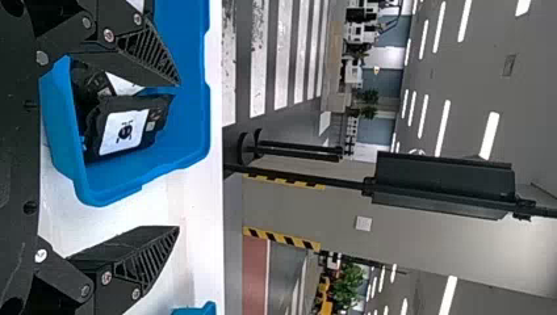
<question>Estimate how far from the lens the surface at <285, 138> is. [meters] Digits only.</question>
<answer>4.09</answer>
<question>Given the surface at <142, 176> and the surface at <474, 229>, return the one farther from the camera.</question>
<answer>surface at <474, 229></answer>
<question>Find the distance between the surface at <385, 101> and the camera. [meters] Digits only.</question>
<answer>11.27</answer>
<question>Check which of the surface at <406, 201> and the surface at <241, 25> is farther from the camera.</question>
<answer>surface at <241, 25></answer>
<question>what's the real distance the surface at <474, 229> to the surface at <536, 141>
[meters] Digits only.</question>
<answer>1.36</answer>
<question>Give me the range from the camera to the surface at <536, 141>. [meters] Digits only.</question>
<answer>2.80</answer>
